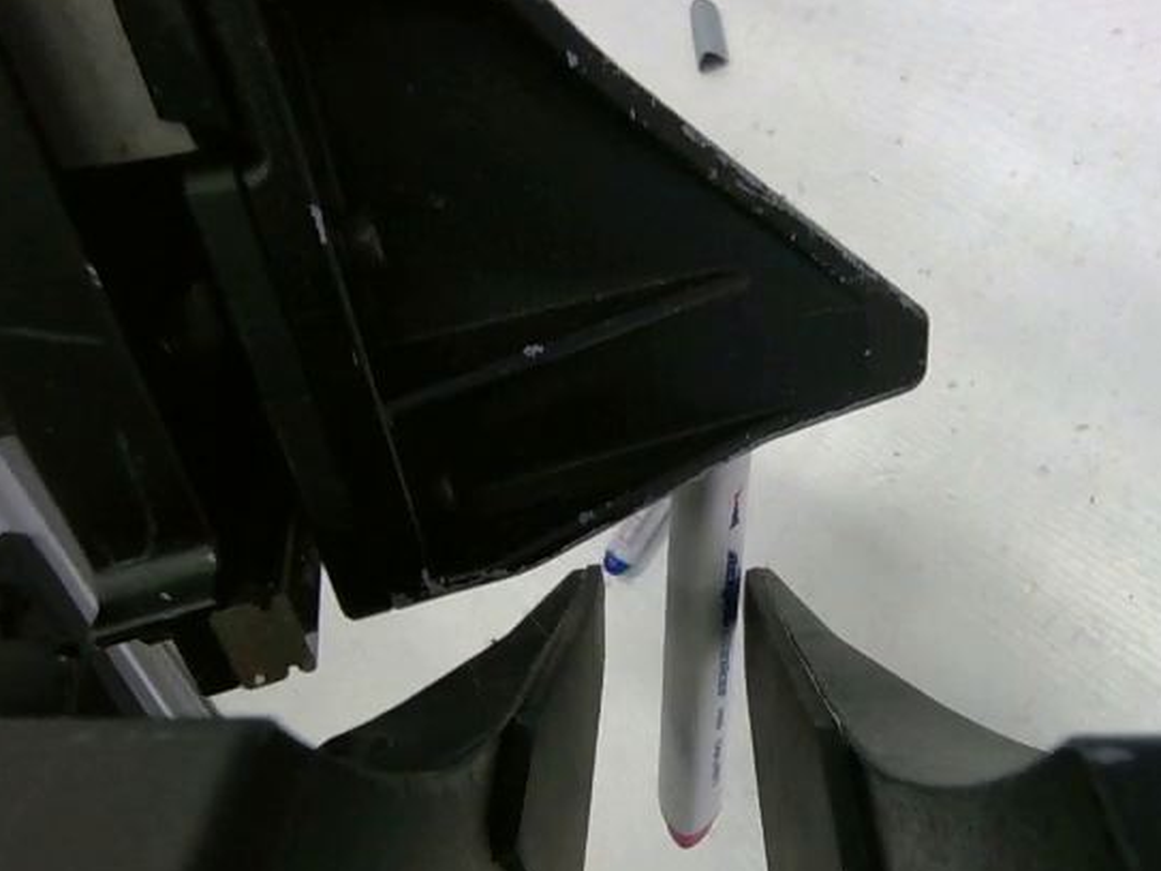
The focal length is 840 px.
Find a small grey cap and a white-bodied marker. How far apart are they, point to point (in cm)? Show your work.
Small grey cap: pixel (710, 41), depth ≈ 35.6 cm
White-bodied marker: pixel (706, 508), depth ≈ 12.9 cm
Gap in the image plane ≈ 18.3 cm
Depth gap = 35.6 - 12.9 = 22.7 cm
Straight-line distance = sqrt(gap in the image plane^2 + depth gap^2) = sqrt(18.3^2 + 22.7^2) = 29.2 cm
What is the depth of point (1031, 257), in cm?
29.3
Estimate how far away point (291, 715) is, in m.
0.360
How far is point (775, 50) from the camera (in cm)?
35.0
